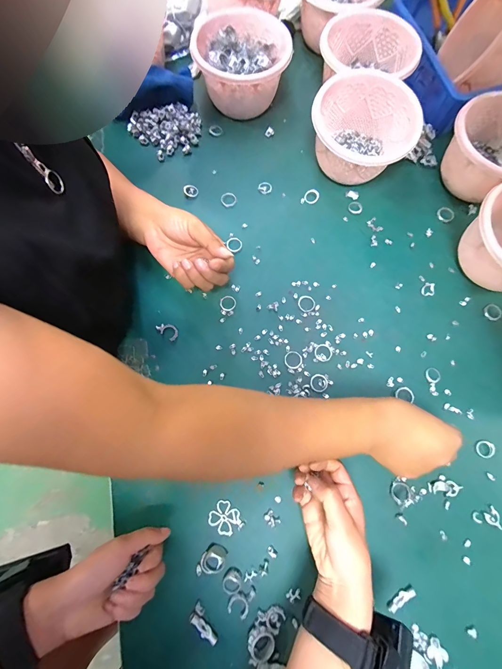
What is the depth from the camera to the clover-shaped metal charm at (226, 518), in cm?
35.1
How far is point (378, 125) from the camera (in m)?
0.402
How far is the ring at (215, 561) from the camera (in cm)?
33.5
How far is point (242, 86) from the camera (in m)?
0.441
